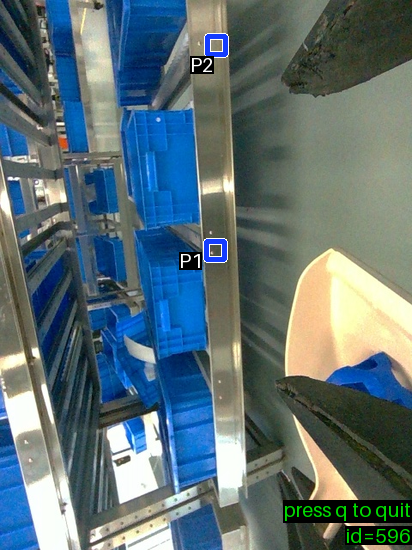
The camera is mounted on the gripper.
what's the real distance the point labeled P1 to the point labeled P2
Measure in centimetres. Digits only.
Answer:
52.2
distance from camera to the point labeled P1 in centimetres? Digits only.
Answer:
97.0
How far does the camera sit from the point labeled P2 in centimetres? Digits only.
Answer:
86.0
